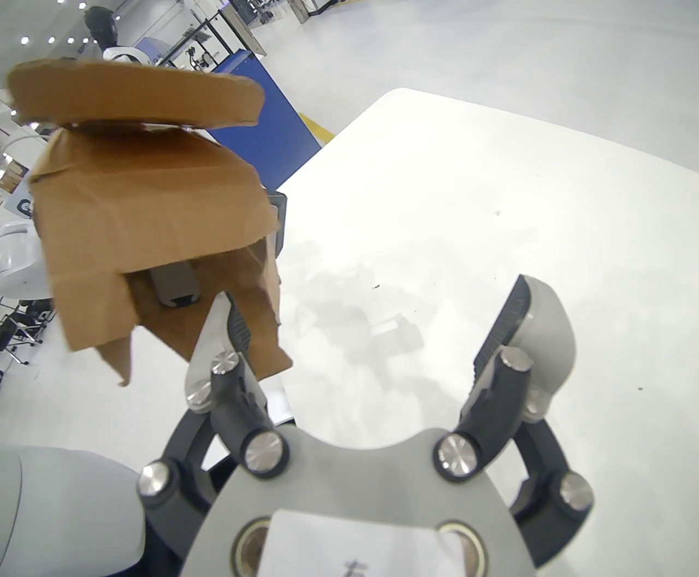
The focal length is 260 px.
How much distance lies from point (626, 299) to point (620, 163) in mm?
195

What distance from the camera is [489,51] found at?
1.82 m

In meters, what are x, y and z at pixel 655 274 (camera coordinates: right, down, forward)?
(0.305, -0.001, 0.259)

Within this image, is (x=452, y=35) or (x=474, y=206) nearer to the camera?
(x=474, y=206)

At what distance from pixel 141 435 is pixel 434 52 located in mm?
3605

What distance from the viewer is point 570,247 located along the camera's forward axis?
1.024ft

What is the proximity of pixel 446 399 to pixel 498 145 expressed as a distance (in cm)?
40.6

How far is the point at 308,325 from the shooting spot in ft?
1.42

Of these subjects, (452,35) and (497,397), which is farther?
(452,35)

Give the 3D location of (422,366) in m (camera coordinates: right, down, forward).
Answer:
(0.079, 0.110, 0.321)

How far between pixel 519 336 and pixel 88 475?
1.874 ft

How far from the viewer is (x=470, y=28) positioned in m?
2.09

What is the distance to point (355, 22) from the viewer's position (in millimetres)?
3533

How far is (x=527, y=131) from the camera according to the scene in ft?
1.39

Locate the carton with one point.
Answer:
(147, 208)

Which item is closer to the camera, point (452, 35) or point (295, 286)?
point (295, 286)

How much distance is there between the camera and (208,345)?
0.306ft

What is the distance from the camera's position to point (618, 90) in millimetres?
1181
